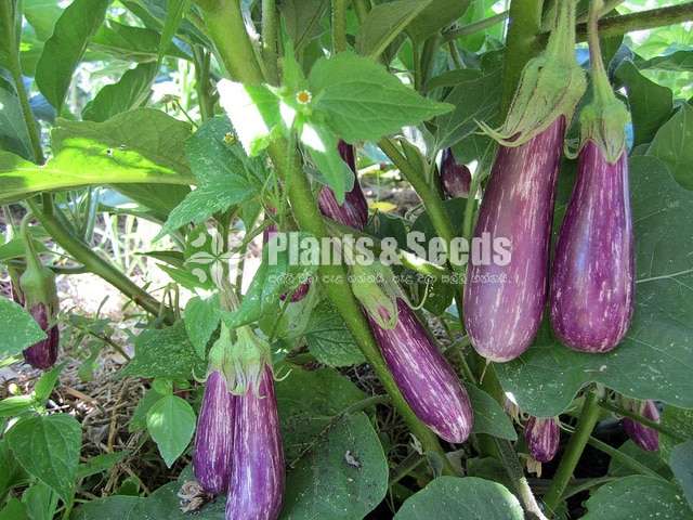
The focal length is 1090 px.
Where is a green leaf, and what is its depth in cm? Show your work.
Pixel: (366, 99)
Edge pixels: (309, 79), (448, 111)
Span in pixels = √((448 - 309)² + (111 - 79)²) = 143 px
True span ≈ 6.1 cm
Distance = focal length · true span / span in pixels = 1090 · 6.1 / 143 = 46.5 cm
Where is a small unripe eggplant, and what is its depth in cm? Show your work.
Pixel: (528, 242)
Edge pixels: (494, 359), (561, 116)
Span in pixels = √((561 - 494)² + (359 - 116)²) = 252 px
True span ≈ 13.1 cm
Distance = focal length · true span / span in pixels = 1090 · 13.1 / 252 = 56.7 cm
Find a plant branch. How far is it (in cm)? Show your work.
Pixel: (94, 259)
Edge pixels: (27, 202), (172, 322)
Span in pixels = √((172 - 27)² + (322 - 202)²) = 188 px
True span ≈ 13.5 cm
Distance = focal length · true span / span in pixels = 1090 · 13.5 / 188 = 78.3 cm
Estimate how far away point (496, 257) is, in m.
0.571
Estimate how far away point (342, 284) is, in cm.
59.6
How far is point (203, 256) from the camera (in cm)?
58.8
